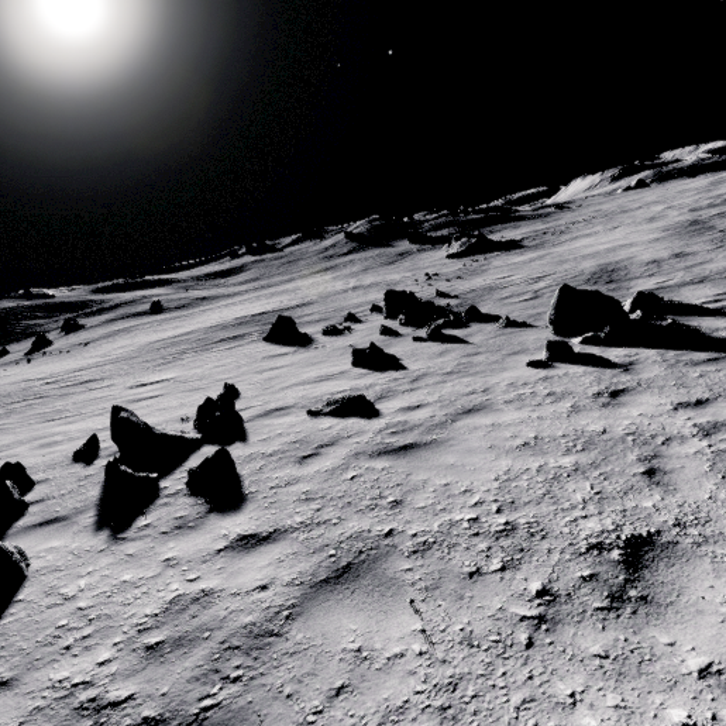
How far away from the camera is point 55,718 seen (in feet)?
9.13

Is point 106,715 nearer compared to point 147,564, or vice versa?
point 106,715

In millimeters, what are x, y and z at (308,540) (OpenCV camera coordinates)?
(-500, 1640, 4225)

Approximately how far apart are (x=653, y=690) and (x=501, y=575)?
1.14 m

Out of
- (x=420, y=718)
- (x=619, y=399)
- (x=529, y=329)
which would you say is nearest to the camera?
(x=420, y=718)

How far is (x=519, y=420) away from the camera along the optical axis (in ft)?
21.0

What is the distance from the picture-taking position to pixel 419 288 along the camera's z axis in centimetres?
2990

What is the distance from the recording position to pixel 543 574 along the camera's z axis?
3.26 metres

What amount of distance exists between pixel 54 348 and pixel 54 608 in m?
46.9

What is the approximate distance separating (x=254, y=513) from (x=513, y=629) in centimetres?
296

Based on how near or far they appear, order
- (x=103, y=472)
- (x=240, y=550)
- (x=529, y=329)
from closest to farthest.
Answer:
(x=240, y=550)
(x=103, y=472)
(x=529, y=329)

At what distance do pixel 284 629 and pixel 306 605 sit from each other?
0.80 feet

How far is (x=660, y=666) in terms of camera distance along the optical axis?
2418mm

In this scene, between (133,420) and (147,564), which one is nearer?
(147,564)

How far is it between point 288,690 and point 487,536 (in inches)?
75.9

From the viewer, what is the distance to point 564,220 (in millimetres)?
66076

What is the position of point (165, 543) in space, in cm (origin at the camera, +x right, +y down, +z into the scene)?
(-195, 179, 460)

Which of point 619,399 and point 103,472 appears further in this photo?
point 103,472

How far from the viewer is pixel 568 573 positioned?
10.6 ft

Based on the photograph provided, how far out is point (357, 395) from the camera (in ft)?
27.6

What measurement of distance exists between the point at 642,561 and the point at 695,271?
17.8 metres

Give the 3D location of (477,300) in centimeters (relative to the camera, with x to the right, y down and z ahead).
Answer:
(536, -290, 2078)

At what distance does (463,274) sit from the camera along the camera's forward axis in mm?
32369
